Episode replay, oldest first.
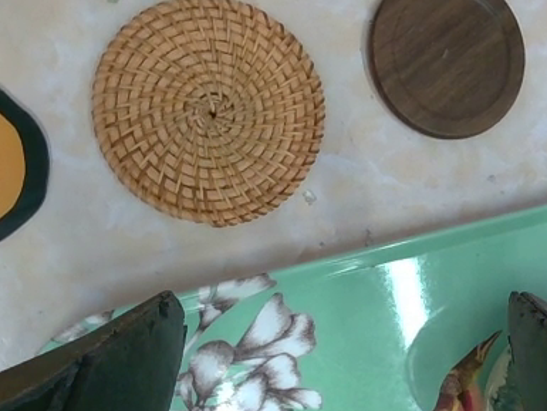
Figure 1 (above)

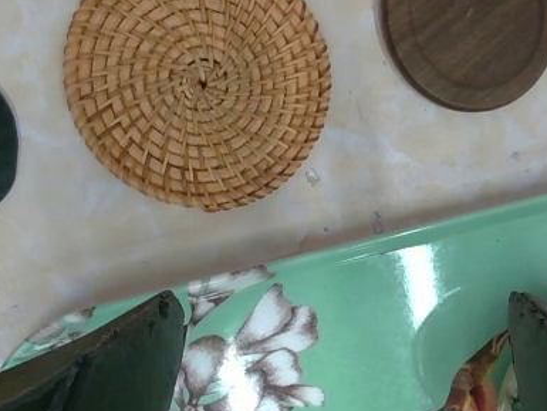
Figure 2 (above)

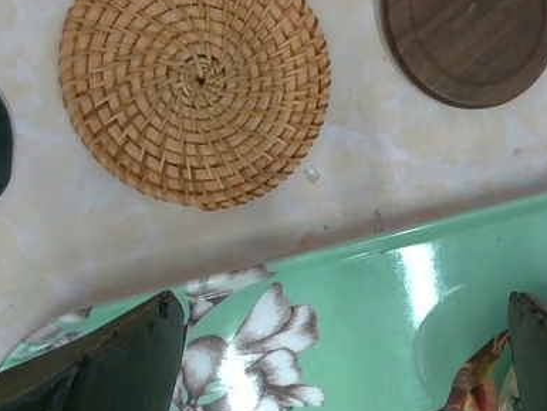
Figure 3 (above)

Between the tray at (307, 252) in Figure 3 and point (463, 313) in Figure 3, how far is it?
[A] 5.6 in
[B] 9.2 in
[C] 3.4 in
[C]
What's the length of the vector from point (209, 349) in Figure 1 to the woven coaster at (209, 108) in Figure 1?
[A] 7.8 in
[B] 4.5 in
[B]
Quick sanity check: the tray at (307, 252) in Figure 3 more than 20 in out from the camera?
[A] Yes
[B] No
[B]
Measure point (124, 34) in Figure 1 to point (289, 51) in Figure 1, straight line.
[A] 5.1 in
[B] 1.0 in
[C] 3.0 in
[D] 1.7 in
[C]
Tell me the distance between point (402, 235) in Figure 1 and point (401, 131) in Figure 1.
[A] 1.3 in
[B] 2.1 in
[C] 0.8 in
[B]
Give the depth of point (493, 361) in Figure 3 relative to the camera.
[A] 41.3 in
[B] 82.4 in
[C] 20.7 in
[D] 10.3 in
[D]
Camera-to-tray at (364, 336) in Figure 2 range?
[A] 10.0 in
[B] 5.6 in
[A]
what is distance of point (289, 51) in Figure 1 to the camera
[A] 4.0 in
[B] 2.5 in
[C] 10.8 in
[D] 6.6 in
[C]
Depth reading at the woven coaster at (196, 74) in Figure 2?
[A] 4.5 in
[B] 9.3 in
[B]
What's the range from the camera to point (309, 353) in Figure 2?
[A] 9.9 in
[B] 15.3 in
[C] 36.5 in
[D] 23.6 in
[A]
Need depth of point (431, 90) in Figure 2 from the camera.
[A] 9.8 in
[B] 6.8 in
[A]
